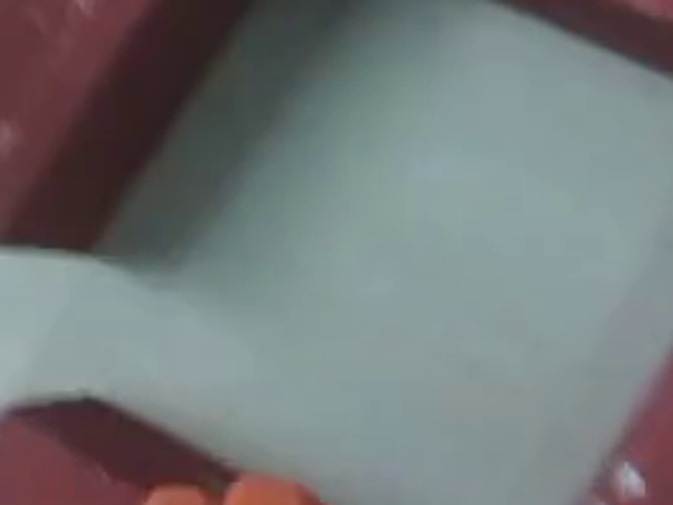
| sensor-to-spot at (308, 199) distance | 29 centimetres |
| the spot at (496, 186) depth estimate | 28 centimetres |
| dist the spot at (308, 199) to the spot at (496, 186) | 4 centimetres |
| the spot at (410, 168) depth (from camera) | 28 centimetres |
